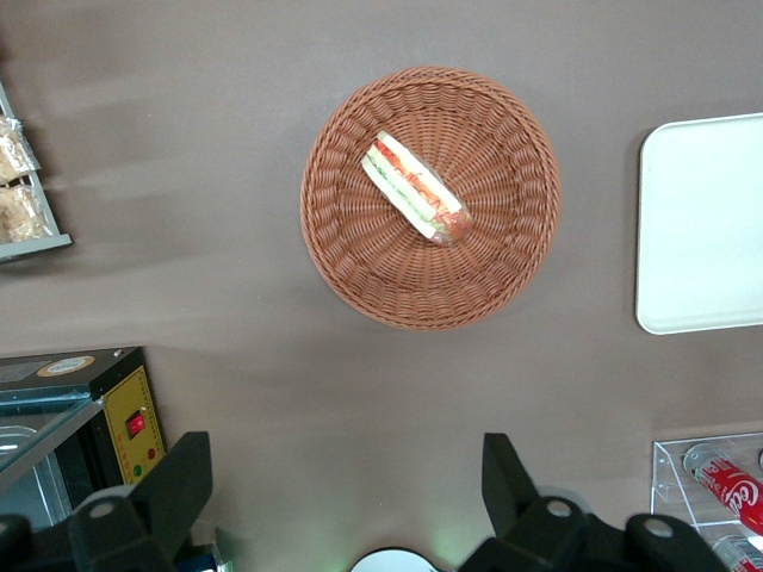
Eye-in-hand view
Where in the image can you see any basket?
<346, 256>
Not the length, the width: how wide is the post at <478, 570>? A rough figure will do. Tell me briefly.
I don't see the post anywhere in the frame.
